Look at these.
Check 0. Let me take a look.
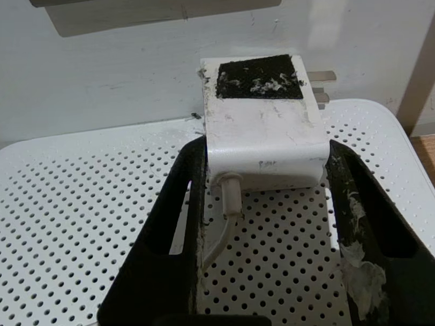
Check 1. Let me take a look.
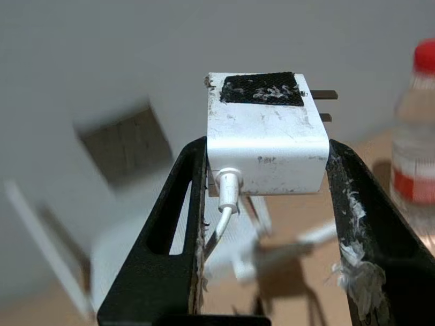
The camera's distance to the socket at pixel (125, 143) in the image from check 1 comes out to 40 centimetres.
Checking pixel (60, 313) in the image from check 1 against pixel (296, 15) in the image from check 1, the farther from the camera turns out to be pixel (60, 313) in the image from check 1.
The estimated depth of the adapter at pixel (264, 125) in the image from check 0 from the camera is 14 centimetres.
